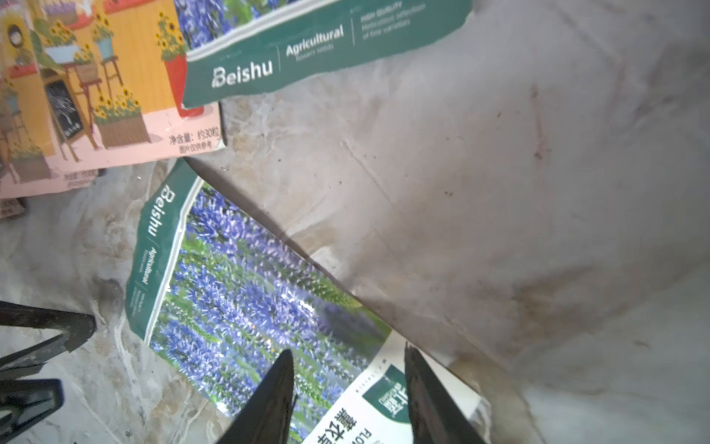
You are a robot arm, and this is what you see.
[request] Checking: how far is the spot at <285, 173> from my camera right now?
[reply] 107 mm
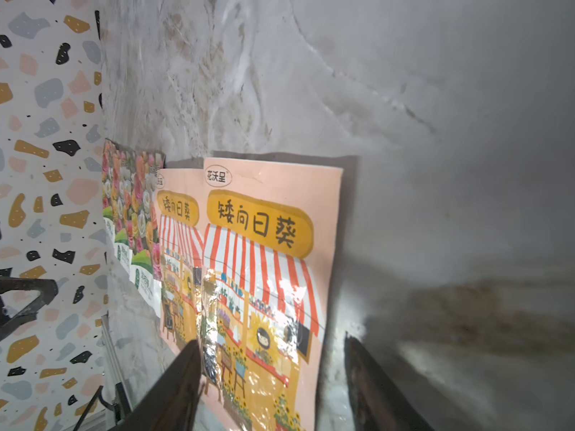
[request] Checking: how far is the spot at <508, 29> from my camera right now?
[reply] 66 mm
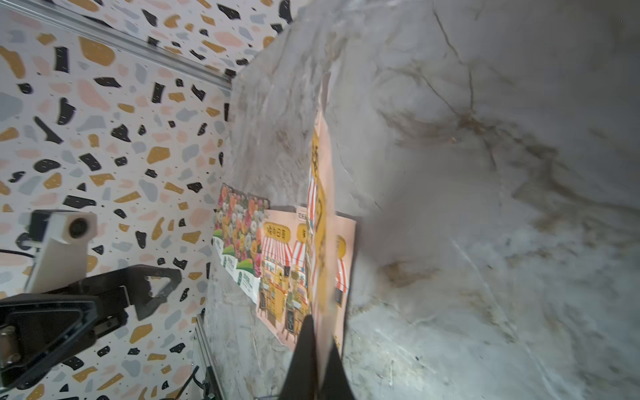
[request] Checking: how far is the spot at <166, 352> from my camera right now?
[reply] 719 mm
